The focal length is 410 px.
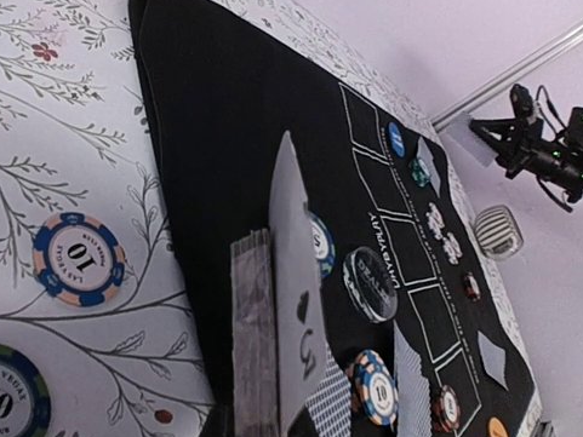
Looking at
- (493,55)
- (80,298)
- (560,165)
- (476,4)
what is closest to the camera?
(80,298)

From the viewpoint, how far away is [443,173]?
0.675m

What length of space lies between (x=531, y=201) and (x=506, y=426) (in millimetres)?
546

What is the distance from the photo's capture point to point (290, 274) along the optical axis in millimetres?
88

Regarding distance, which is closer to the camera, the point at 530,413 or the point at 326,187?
the point at 326,187

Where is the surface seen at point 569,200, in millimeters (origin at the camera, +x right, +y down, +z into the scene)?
(427, -26, 539)

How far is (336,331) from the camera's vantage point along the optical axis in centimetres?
25.4

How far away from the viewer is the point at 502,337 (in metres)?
0.573

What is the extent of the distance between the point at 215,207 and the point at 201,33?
139mm

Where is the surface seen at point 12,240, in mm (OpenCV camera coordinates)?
(-103, 8, 129)

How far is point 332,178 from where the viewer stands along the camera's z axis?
34.8 cm

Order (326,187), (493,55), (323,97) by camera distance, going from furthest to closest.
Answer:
(493,55)
(323,97)
(326,187)

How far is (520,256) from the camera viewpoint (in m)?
0.800

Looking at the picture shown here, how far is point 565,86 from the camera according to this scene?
77.5 cm

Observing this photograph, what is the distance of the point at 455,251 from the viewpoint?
1.808 ft

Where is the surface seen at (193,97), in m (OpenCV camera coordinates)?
(-0.061, -0.076, 0.246)

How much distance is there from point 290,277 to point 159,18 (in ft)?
0.747

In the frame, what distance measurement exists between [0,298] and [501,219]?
75.0 cm

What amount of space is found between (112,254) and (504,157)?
22.15 inches

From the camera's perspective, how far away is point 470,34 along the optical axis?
72.1 centimetres

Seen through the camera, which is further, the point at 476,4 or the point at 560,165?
the point at 476,4

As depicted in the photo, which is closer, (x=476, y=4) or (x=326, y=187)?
(x=326, y=187)

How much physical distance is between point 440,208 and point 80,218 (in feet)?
1.752
